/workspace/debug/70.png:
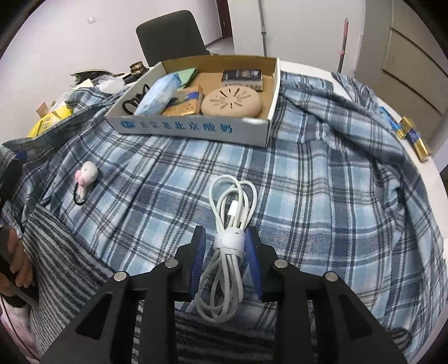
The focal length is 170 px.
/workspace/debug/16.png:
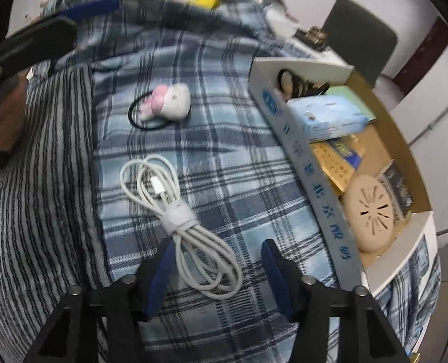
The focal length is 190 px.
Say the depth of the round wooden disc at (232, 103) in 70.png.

0.200 meters

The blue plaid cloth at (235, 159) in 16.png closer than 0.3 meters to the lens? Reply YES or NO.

YES

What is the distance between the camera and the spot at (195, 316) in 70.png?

0.101 meters

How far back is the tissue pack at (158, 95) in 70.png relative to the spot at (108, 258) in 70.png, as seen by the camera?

0.053 meters

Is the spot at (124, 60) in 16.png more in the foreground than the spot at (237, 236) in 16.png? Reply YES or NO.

NO

